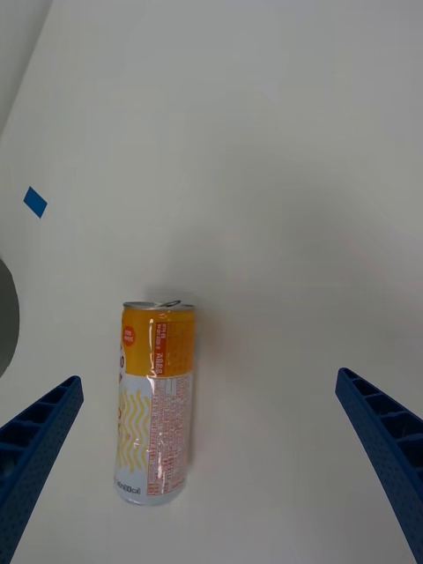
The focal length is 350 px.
Question: What is the range offset of the surface at (214, 69) behind the surface at (383, 159)? (Unit: cm) No need to be exact.
Answer: 6 cm

Question: Would the surface at (233, 117) be more than 20 cm from the camera in this shot? Write 1 for yes and 0 for no.
Answer: 1

Question: How far does the camera sit from the surface at (166, 496)? (Unit: cm) No need to be exact.
Answer: 23 cm

Question: Find the distance between the surface at (194, 323) and the camera. (Unit: cm) No need to be exact.
Answer: 24 cm

Question: What's the distance to the surface at (200, 147) from the camera position? (Unit: cm) No need to be exact.
Answer: 27 cm

Question: What distance separates the surface at (26, 203) from the camera? (Unit: cm) No need to be exact.
Answer: 37 cm

Question: What is the direct line distance between the surface at (26, 203) and the surface at (383, 159)? (Unit: cm) No need to be exact.
Answer: 34 cm

